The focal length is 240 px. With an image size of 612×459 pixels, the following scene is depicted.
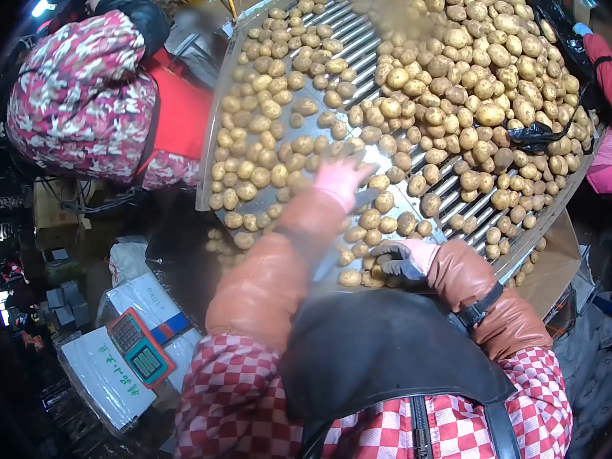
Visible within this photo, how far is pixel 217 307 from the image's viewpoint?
278 millimetres

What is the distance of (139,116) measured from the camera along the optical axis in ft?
1.160

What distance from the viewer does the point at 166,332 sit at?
71.3cm

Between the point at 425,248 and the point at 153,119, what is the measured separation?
63.4 cm

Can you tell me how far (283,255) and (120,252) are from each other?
1126mm

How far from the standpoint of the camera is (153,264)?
0.668 m

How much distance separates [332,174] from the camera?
1.534 ft

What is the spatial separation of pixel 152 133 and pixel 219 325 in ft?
1.492

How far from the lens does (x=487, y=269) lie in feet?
0.993

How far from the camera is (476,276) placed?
0.296 m

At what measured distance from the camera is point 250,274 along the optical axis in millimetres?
305

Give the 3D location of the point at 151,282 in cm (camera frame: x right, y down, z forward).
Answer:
(-69.1, 23.2, 86.3)

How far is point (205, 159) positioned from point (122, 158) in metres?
0.234

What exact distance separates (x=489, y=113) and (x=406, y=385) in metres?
0.520

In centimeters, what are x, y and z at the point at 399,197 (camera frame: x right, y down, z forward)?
(21.7, -7.6, 51.5)

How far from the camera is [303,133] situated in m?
0.541

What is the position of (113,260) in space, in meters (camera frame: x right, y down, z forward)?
(-1.093, 0.170, 0.986)
